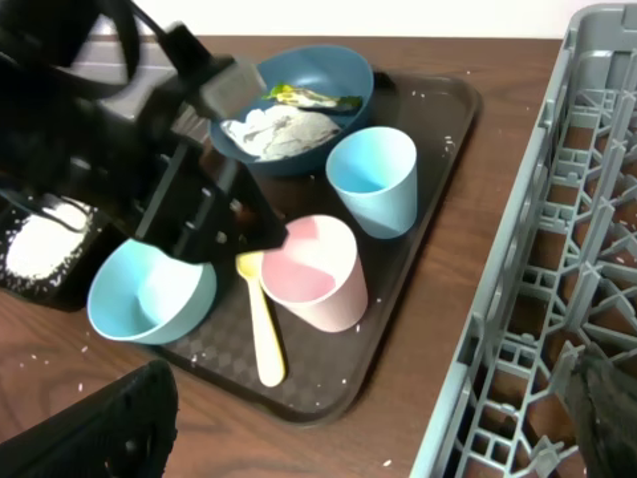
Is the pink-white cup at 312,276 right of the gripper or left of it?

left

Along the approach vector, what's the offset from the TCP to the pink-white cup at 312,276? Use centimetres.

roughly 24.6 centimetres

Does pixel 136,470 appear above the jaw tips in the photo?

no

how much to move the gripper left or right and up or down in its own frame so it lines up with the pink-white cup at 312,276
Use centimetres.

4.5 centimetres left / 11.1 centimetres down

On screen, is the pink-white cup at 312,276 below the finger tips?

no

